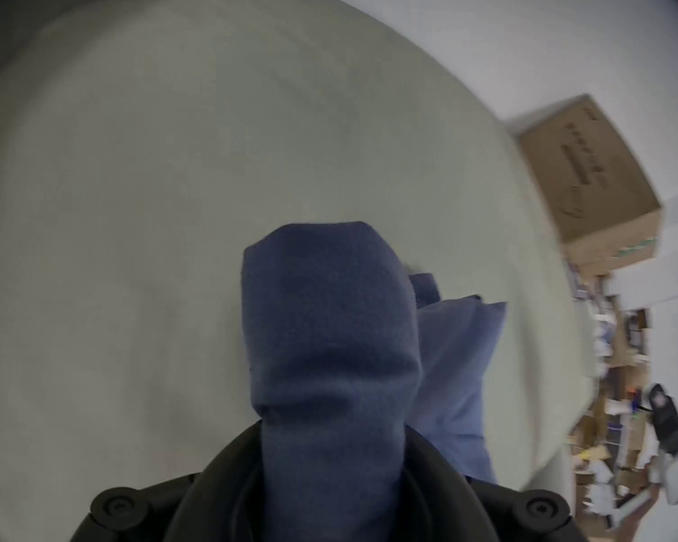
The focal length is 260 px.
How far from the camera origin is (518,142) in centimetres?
95.0

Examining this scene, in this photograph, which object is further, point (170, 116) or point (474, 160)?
point (474, 160)

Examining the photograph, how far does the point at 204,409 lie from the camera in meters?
0.104

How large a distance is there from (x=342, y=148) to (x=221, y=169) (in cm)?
11.4

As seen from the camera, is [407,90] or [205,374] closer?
[205,374]

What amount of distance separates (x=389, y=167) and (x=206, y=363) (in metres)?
0.236

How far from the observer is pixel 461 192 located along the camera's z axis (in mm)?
321

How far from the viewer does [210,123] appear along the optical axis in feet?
0.526

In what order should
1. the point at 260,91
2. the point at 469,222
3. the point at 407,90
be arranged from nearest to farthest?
the point at 260,91, the point at 469,222, the point at 407,90

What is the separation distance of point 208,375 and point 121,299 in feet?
0.205

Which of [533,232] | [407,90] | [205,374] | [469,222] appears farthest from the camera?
[533,232]

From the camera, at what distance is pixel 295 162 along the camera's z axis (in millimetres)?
187

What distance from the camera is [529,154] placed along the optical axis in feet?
2.945

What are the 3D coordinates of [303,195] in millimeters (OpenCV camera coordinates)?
(-25, -55, 181)

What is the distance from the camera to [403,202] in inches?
9.41

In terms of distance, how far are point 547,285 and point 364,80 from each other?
1.765 ft

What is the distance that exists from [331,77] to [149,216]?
0.892ft

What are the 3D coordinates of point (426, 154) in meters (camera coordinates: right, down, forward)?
(0.114, -0.154, 0.304)

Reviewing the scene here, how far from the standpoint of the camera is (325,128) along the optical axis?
0.219 meters

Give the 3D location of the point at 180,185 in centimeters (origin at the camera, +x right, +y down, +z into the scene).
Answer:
(-9.8, -5.7, 13.6)

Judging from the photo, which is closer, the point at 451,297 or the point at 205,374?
the point at 205,374

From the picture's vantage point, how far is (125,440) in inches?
3.02

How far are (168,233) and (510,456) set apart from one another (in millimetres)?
428
